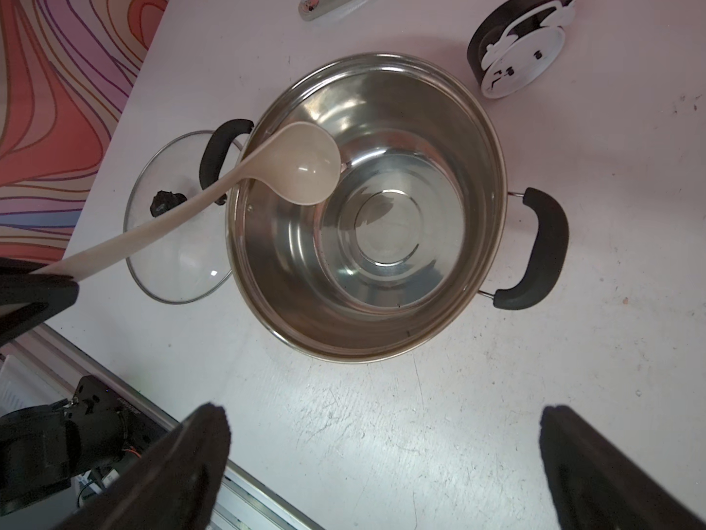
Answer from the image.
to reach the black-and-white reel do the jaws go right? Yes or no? yes
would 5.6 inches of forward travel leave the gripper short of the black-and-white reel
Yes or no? yes
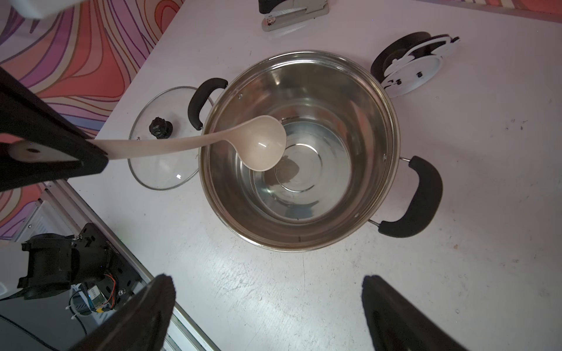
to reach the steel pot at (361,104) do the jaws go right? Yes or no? yes
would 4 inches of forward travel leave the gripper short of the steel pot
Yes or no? yes
